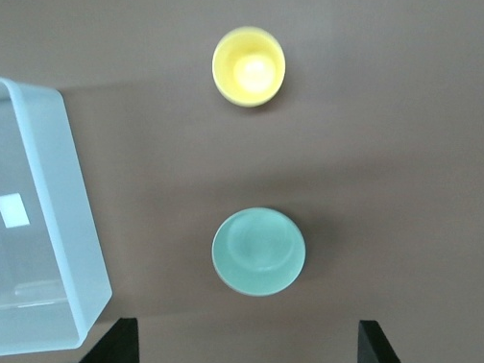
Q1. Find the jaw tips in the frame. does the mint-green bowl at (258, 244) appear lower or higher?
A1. Higher

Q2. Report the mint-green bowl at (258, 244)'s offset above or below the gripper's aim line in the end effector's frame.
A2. Down 5.1 centimeters

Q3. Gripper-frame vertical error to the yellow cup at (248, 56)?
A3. Up 19.5 centimeters

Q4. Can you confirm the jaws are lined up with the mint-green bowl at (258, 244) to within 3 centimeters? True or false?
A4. False

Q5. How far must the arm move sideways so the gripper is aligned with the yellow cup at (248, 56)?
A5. Left 2.2 centimeters

